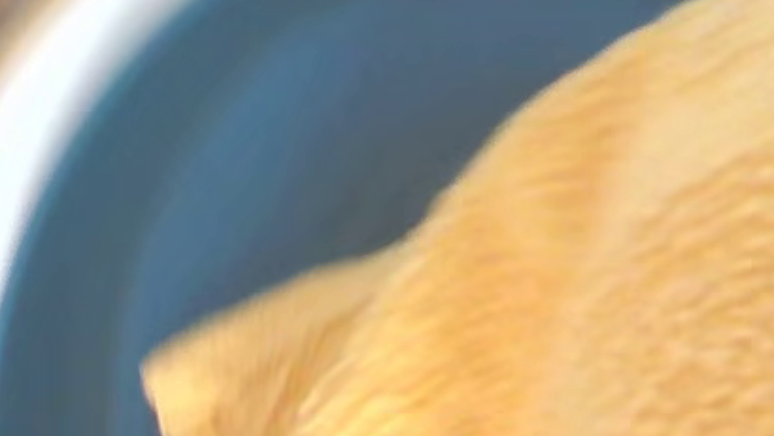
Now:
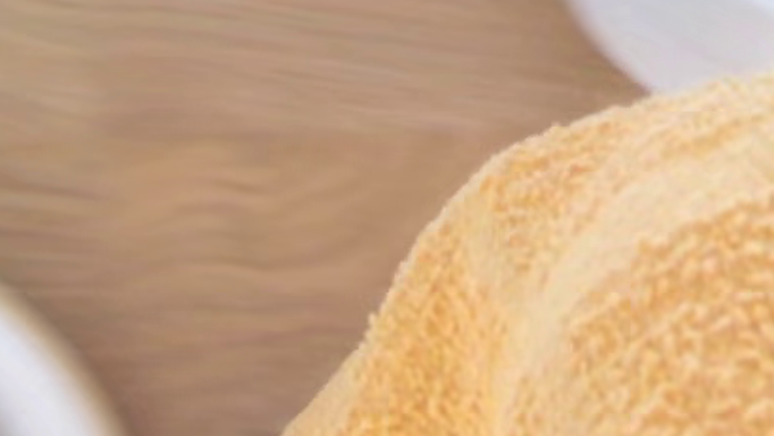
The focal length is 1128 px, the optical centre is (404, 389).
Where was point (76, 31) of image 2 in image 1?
out of view
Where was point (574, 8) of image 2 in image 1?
out of view
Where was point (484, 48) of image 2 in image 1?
out of view
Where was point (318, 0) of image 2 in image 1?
out of view
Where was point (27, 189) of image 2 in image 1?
out of view
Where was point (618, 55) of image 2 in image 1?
out of view
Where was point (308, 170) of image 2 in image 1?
out of view
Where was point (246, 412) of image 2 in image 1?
out of view
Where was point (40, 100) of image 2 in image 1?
out of view
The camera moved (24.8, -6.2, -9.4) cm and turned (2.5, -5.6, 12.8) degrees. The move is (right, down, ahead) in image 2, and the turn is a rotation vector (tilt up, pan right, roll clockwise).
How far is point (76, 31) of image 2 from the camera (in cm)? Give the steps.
Match in image 1: out of view, so can't triangulate
Estimated depth ~ 33.9 cm
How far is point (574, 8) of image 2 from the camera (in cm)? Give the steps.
Match in image 1: out of view, so can't triangulate
Estimated depth ~ 33.9 cm
